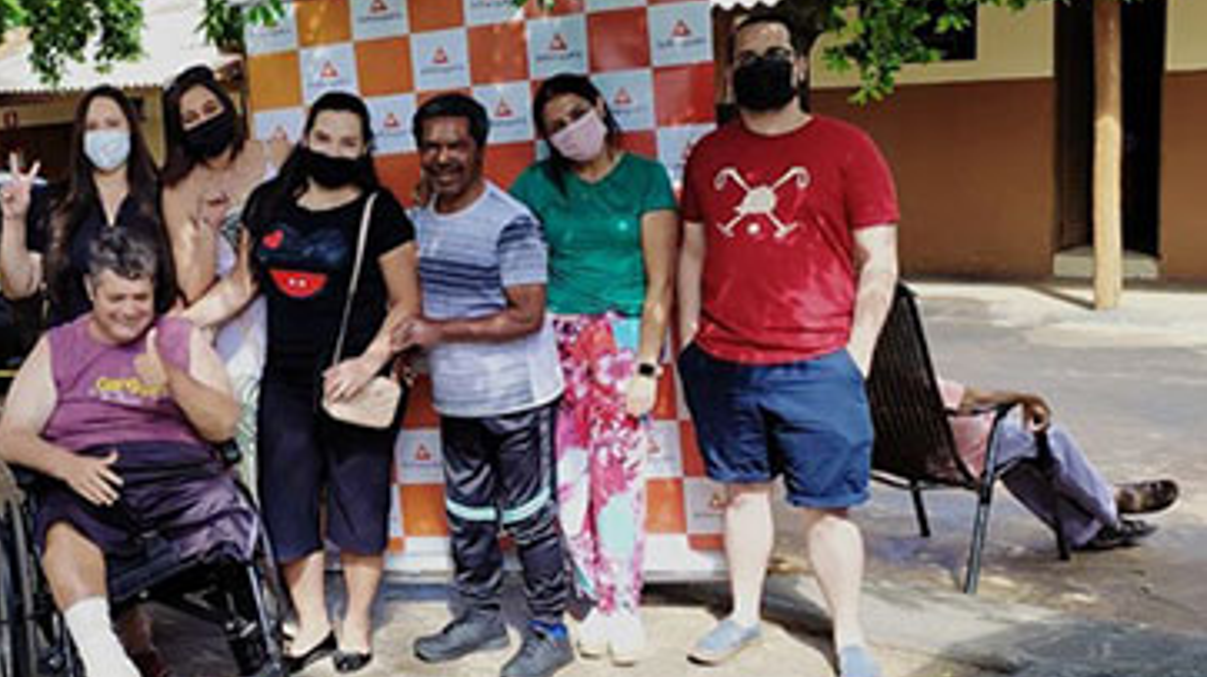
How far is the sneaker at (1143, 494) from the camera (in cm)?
553.1
